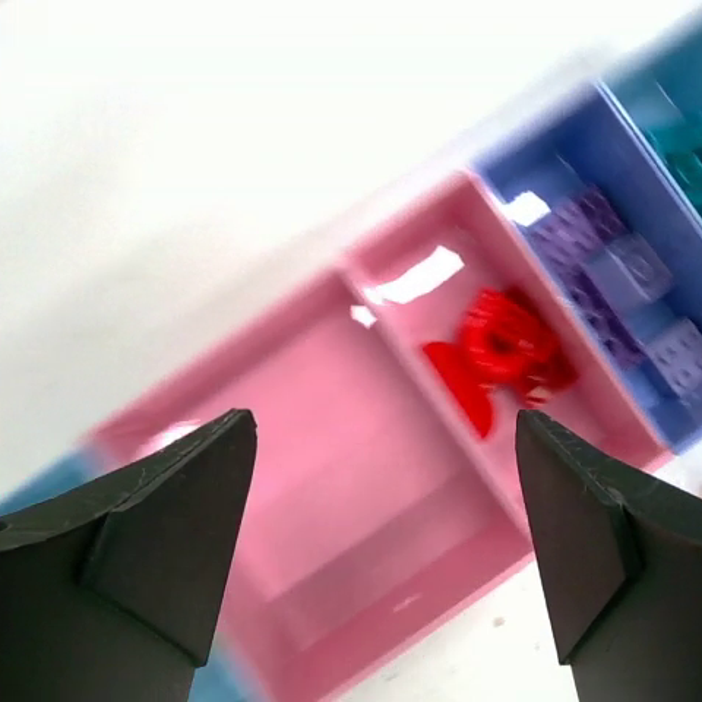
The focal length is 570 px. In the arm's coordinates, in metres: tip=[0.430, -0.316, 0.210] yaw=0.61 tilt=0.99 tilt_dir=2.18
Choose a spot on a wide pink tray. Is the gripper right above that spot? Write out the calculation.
Wide pink tray: pixel (326, 483)
Going straight down, the gripper lands at: (393, 417)
Offset right in the picture ≈ -0.039 m
Offset up in the picture ≈ -0.039 m
Picture right, in the arm's axes = (cos(yaw), sin(yaw)) = (cos(0.61), sin(0.61)) = (0.820, 0.573)
Picture up, in the arm's axes = (-sin(yaw), cos(yaw)) = (-0.573, 0.820)
Move = offset right × picture right + offset up × picture up = -0.039 × (0.820, 0.573) + (-0.039) × (-0.573, 0.820) = (-0.010, -0.054) m
Target = tip + move = (0.430, -0.316) + (-0.010, -0.054) = (0.420, -0.370) m
Length of the move = √((-0.010)² + (-0.054)²) = 0.055 m
Lined up (within 0.02 m)? 0.055 ≥ 0.02, so no
